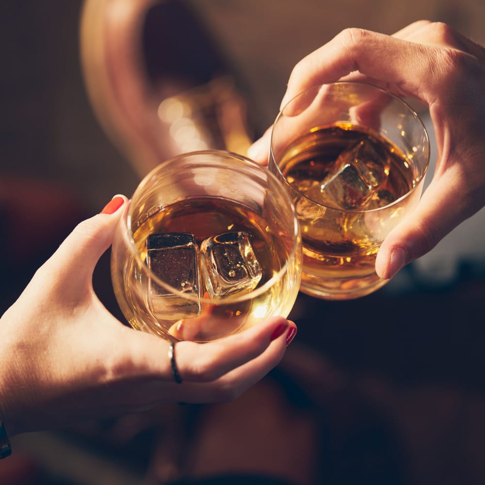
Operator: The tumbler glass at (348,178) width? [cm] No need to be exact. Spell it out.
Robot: Seven centimetres
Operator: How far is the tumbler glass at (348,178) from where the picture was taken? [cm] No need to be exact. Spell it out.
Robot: Thirty-six centimetres
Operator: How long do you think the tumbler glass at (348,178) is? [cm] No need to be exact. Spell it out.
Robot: Eleven centimetres
